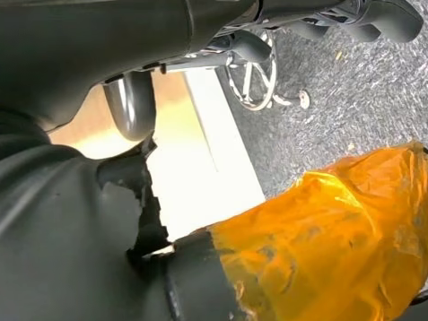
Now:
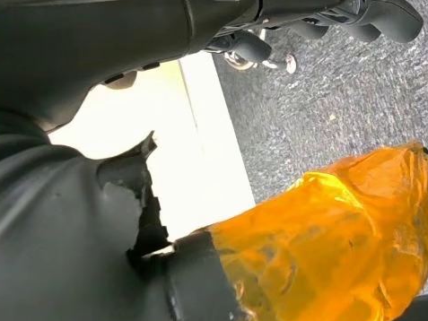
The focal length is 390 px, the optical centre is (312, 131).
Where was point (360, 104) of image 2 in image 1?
[377, 129]
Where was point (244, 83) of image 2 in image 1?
[261, 125]
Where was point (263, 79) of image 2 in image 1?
[278, 118]
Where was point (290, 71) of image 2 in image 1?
[304, 106]
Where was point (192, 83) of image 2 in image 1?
[210, 131]
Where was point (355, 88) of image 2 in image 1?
[370, 114]
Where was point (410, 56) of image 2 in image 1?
[421, 74]
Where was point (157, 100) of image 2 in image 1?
[177, 150]
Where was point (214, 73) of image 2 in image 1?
[231, 118]
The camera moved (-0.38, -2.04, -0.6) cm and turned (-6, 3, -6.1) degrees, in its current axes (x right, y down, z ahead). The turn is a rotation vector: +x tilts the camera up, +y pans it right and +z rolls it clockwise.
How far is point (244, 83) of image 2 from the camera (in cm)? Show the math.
In image 1: (261, 125)
Lens distortion: small
Corrected for the turn = (261, 125) rotated by (6, -3, 6.1) degrees = (243, 77)
Shift in y = 77 - 83 = -6 px, too small to triangulate
Depth by eye: about 128.0 cm
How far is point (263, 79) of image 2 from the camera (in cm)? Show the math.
In image 1: (278, 118)
Lens distortion: small
Corrected for the turn = (278, 118) rotated by (6, -3, 6.1) degrees = (261, 72)
Shift in y = 72 - 79 = -7 px, too small to triangulate
Depth by eye: about 118.8 cm
